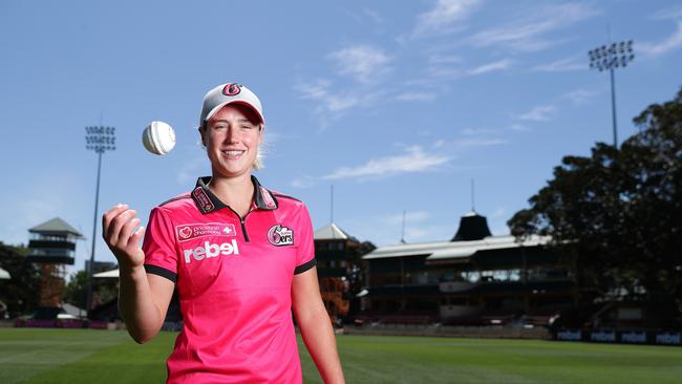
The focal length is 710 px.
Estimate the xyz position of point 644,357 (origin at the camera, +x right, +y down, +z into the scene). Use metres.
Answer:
(11.81, 6.42, 27.50)

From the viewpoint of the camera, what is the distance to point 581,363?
23047 millimetres

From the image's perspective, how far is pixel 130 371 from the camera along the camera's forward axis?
57.3 ft

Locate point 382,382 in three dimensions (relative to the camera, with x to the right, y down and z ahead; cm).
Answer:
(90, 416, 1544)

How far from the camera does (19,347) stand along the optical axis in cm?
2850

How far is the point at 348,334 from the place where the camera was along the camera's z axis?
217 ft

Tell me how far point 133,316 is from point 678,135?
51.4 metres

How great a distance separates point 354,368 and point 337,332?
160 feet

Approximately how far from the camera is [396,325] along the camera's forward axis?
218 feet

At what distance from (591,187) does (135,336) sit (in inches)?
2081

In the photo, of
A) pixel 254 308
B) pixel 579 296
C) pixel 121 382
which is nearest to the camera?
pixel 254 308

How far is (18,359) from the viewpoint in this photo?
856 inches

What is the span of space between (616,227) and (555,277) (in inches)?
676

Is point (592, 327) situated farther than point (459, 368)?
Yes

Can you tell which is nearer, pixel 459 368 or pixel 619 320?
pixel 459 368

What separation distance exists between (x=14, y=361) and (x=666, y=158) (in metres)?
42.7

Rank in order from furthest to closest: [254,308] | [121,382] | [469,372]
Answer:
[469,372]
[121,382]
[254,308]

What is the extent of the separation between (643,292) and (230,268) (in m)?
54.6

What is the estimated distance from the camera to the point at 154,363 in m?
20.0

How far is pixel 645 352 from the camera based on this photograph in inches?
1265

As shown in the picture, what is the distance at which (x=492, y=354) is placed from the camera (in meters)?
28.6

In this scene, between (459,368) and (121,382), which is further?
(459,368)

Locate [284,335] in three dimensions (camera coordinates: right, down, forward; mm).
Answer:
(-228, 581, 2871)
